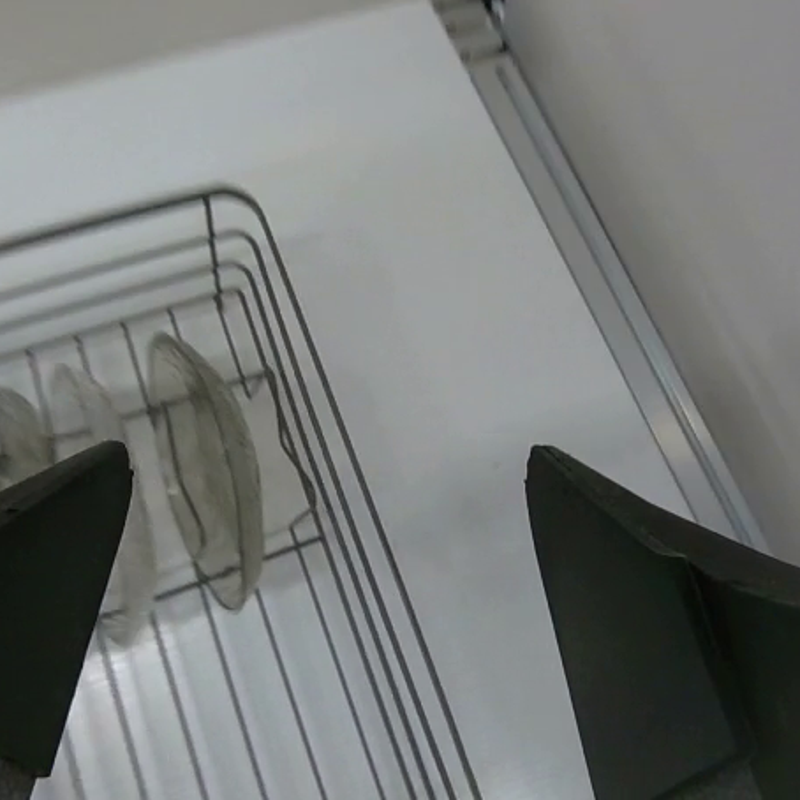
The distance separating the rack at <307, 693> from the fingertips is 307 millimeters.
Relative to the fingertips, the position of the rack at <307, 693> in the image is lower.
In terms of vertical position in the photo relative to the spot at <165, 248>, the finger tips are further down.
